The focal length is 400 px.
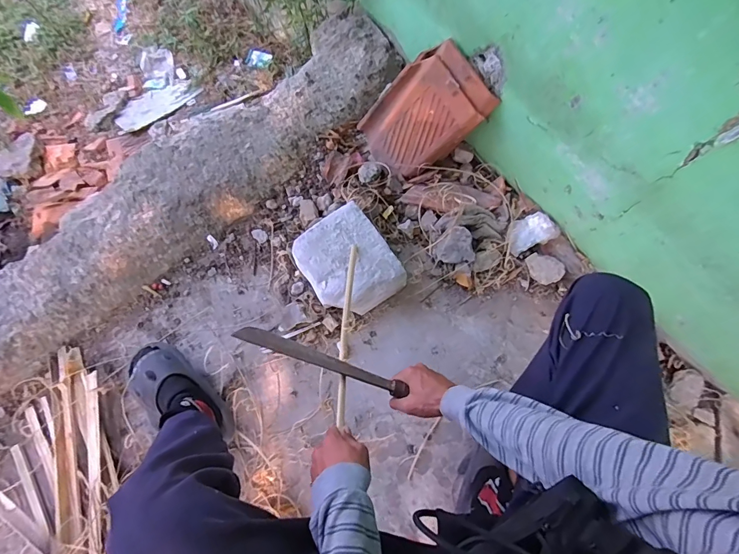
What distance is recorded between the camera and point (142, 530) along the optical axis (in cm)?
37.0

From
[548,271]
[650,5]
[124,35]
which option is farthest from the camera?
[124,35]

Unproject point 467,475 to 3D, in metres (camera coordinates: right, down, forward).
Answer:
(0.197, 0.401, 0.805)

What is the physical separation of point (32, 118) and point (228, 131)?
138.6 cm

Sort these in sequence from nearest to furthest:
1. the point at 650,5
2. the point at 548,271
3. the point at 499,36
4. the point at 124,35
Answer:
the point at 650,5 → the point at 499,36 → the point at 548,271 → the point at 124,35

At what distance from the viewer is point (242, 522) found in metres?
0.41

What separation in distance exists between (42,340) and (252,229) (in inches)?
21.21

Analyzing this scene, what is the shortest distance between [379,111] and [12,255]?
1436 mm

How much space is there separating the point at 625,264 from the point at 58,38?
2.65 m

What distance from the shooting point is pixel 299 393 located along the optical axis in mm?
914

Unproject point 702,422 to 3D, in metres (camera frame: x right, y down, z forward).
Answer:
(0.695, 0.304, 0.833)

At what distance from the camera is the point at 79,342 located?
3.137ft

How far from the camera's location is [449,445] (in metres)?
0.85

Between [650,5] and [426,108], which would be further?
[426,108]

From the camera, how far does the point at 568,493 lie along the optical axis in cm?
39.6

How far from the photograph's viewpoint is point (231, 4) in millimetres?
2013

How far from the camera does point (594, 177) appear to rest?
0.79 m

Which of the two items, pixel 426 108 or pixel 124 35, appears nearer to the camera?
pixel 426 108

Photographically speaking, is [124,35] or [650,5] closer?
[650,5]

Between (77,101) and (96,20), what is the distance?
25.35 inches

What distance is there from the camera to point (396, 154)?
1.05 metres

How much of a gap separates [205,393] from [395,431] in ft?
1.40

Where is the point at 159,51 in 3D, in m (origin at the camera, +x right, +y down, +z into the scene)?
(-0.992, -1.066, 1.887)
